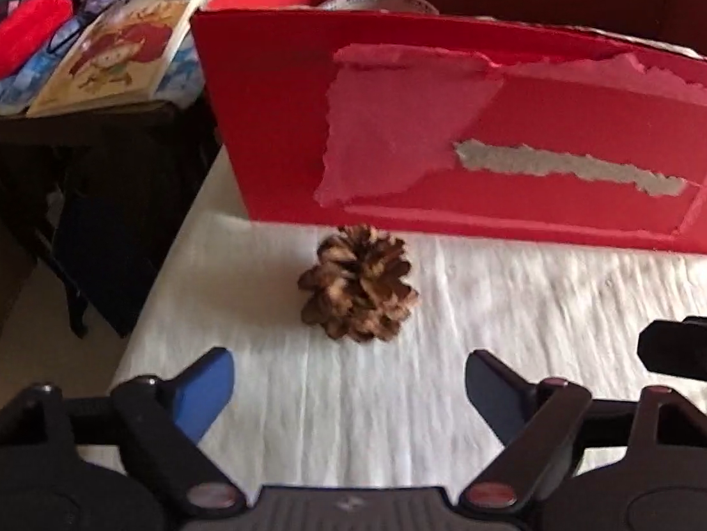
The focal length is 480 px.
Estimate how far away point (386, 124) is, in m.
0.19
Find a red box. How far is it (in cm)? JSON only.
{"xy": [500, 97], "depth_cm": 17.4}
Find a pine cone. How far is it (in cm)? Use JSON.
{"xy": [358, 284], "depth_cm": 19.9}
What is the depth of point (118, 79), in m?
0.37
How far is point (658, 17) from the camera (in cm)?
29.0
